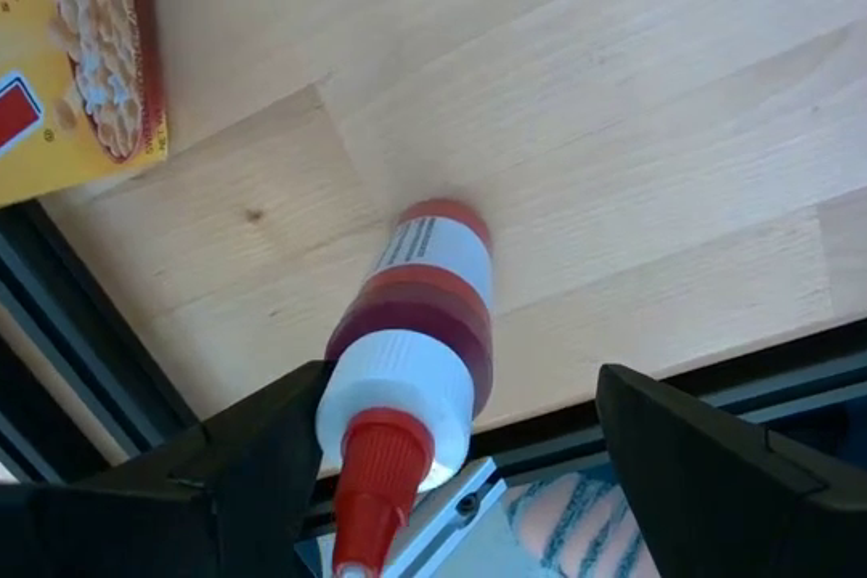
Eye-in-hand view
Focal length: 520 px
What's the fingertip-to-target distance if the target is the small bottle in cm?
Around 3.3 cm, I'd say.

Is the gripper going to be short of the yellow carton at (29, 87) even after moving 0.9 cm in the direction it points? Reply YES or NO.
YES.

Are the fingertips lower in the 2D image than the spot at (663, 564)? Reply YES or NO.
NO.

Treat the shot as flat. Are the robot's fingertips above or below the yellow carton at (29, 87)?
In the shot, the robot's fingertips are below the yellow carton at (29, 87).

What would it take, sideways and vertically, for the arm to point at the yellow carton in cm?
Roughly 9.2 cm left and 5.9 cm up.

